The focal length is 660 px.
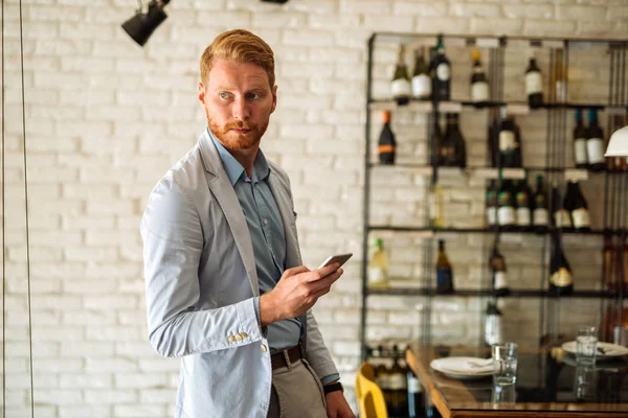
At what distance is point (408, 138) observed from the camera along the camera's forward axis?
3.33 meters

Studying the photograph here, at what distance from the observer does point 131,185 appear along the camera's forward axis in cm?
319

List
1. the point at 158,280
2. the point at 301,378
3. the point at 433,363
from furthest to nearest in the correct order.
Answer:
1. the point at 433,363
2. the point at 301,378
3. the point at 158,280

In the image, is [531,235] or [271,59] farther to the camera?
[531,235]

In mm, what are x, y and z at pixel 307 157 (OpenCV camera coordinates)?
(-34, -256, 3262)

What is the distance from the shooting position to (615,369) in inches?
88.8

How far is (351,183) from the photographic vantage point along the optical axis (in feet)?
10.8

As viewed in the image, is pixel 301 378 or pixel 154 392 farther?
pixel 154 392

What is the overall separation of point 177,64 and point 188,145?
1.31 feet

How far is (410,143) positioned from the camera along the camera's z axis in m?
3.33

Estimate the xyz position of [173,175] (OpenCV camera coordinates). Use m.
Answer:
(-0.28, -0.07, 1.30)

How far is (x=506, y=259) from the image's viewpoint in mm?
3381

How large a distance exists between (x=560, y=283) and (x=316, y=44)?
65.6 inches

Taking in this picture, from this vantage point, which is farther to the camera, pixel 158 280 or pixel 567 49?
pixel 567 49

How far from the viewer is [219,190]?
53.0 inches

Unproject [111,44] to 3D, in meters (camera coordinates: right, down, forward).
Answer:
(-0.97, -0.79, 3.17)

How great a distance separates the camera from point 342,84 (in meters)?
3.27

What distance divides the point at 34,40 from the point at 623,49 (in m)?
2.87

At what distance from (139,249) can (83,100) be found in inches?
30.0

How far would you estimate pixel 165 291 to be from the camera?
4.04 feet

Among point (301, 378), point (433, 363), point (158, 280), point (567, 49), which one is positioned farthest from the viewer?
point (567, 49)

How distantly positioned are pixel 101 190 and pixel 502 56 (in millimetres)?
2081

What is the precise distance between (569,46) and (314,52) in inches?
48.3
